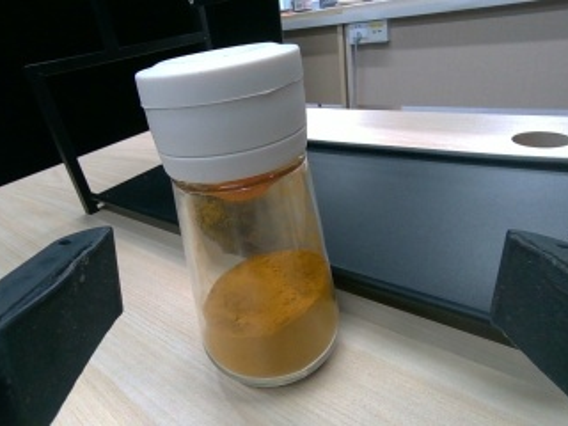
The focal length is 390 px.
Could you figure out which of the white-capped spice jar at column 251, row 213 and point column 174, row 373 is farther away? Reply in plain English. It would be point column 174, row 373.
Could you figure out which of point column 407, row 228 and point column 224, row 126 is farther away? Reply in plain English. It would be point column 407, row 228.
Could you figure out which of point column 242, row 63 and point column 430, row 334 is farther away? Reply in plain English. It would be point column 430, row 334.
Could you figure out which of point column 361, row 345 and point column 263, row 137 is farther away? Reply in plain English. It would be point column 361, row 345.
